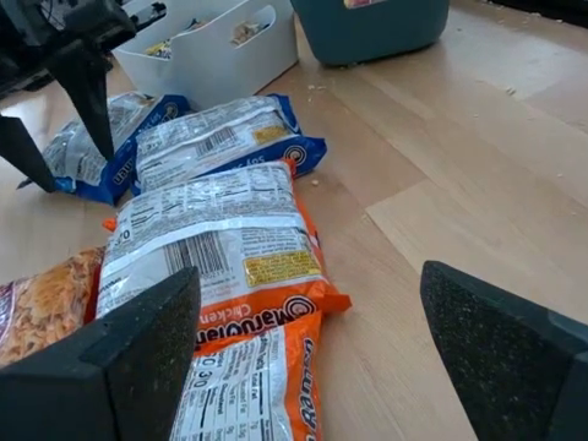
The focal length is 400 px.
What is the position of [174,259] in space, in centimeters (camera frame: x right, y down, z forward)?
(-6.1, 2.0, 19.7)

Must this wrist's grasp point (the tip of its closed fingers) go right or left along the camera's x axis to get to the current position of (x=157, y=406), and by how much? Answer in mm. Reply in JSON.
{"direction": "left", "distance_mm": 32}

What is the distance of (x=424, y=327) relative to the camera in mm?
194

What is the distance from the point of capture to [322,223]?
0.257 meters

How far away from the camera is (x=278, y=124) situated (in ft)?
0.932

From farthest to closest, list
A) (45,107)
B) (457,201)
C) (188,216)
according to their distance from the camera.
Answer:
(45,107) > (457,201) > (188,216)

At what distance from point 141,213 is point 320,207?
0.376 feet

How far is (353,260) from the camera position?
0.232m

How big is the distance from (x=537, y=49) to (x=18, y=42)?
391mm

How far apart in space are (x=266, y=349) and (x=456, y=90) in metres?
0.270

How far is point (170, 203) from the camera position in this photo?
8.98 inches

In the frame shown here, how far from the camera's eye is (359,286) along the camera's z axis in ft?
0.717

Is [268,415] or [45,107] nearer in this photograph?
[268,415]

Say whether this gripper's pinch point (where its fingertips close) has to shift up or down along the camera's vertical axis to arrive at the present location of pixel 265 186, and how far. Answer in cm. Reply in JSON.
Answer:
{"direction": "up", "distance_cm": 4.0}

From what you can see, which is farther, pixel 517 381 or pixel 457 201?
pixel 457 201

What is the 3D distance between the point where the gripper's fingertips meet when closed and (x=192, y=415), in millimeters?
78

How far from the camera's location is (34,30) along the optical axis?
253 mm

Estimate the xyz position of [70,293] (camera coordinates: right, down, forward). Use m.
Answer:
(-0.119, 0.039, 0.201)

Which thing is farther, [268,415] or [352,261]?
[352,261]

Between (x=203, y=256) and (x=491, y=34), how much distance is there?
1.111 ft

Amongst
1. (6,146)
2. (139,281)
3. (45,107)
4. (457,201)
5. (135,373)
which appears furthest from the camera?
(45,107)

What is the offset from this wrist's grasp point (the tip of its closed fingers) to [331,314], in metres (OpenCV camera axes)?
(0.015, 0.030, 0.100)

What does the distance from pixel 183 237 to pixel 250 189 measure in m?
0.051

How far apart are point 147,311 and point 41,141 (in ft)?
1.481

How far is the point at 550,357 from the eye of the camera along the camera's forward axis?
0.205ft

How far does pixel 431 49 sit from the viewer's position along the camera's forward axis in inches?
14.75

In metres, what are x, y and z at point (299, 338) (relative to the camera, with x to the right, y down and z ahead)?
(0.002, 0.045, 0.150)
